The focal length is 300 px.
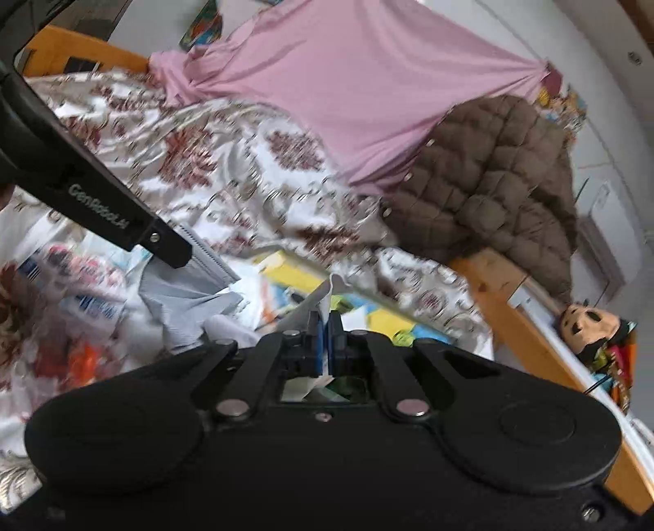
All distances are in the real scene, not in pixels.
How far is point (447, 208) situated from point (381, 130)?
45.5 centimetres

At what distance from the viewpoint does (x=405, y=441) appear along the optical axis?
0.051 m

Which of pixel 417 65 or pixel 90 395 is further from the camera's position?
pixel 417 65

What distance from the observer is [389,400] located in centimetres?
6.2

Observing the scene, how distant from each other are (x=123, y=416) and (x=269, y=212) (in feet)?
1.996

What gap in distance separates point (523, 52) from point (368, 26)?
84.7 centimetres

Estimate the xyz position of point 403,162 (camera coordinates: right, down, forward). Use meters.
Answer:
(0.270, -0.385, 1.101)

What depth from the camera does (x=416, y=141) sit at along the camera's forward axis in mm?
1071

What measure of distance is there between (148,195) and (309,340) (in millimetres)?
526

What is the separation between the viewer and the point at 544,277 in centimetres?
69.2

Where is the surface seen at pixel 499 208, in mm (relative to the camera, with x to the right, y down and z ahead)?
(399, -130, 645)

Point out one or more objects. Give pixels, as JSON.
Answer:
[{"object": "mask", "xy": [180, 294]}]

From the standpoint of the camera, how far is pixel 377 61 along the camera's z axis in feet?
3.213

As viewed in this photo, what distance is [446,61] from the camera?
3.283ft

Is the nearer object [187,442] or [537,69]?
[187,442]

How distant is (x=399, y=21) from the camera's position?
0.940 meters

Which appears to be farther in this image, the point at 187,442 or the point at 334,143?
the point at 334,143

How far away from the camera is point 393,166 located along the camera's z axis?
1104 mm
